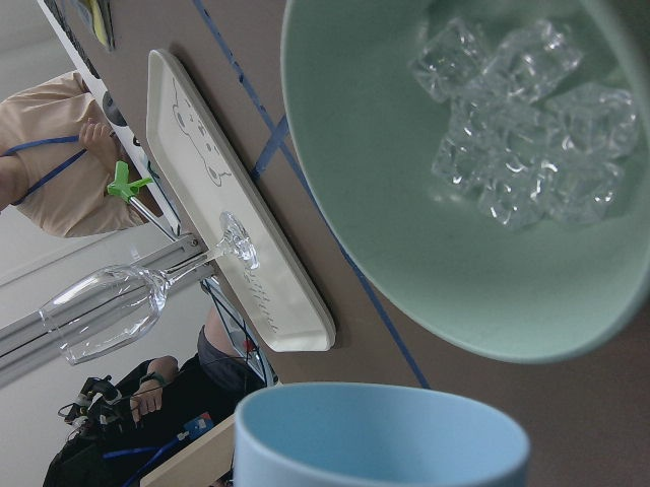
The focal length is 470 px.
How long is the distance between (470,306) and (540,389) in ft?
0.306

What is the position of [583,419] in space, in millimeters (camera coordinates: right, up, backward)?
(121, -81, -220)

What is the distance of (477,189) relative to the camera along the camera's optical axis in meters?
0.191

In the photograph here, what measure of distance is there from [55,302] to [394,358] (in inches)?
12.13

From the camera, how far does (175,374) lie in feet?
5.149

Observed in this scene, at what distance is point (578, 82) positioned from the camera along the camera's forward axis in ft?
0.471

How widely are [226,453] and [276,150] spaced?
1066 millimetres

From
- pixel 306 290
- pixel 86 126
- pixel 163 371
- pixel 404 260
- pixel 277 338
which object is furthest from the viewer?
pixel 163 371

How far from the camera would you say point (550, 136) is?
15.7 centimetres

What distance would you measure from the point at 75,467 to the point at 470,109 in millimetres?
1234

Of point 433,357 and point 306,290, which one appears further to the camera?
point 306,290

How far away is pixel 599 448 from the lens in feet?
0.725

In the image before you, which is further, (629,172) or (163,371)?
(163,371)

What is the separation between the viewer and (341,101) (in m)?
0.187

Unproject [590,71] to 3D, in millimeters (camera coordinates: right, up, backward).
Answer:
(78, 52, -139)

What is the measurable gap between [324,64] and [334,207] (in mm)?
58

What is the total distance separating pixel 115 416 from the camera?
1.268 metres

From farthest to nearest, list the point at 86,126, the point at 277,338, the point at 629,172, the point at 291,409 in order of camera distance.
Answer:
the point at 86,126 → the point at 277,338 → the point at 291,409 → the point at 629,172

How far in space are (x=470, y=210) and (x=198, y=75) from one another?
0.285 meters

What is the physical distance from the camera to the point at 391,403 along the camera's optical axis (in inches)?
6.83

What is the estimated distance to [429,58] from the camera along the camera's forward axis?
18.0 cm

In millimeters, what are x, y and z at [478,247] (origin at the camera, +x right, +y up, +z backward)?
(62, 0, -191)

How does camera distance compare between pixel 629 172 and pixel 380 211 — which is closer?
pixel 629 172
